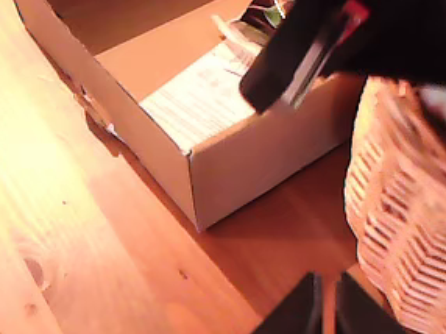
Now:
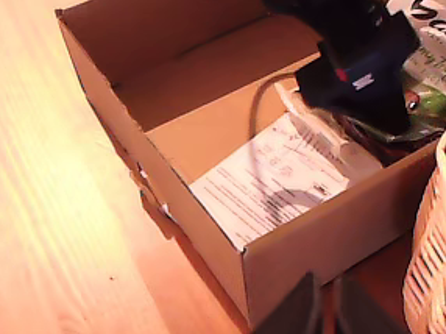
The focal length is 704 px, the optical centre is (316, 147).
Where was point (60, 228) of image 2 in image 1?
[9, 158]
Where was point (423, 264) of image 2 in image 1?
[360, 161]
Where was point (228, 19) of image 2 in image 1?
out of view
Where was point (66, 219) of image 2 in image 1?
[14, 149]
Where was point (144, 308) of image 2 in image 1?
[98, 227]
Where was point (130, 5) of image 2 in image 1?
out of view
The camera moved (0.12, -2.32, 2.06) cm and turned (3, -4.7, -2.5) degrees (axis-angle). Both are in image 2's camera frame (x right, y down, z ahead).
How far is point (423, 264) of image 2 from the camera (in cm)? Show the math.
In image 1: (360, 161)
Lens distortion: small
Without the rotation = (360, 161) rotated by (-3, 4.7, 2.5) degrees = (417, 201)
Parallax in y = 201 - 264 = -63 px
Pixels from centre = 201 - 147 = 54 px
Depth = (focal length * move down - pixels from centre * move ahead) / parallax = (704 * (-2.32) - 54 * 2.06) / (-63) = (-1633.28 - 111.24) / (-63) = -1744.52 / (-63) = 27.7 cm
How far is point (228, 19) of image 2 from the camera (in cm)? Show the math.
In image 1: out of view, so can't triangulate
Depth ≈ 47.3 cm
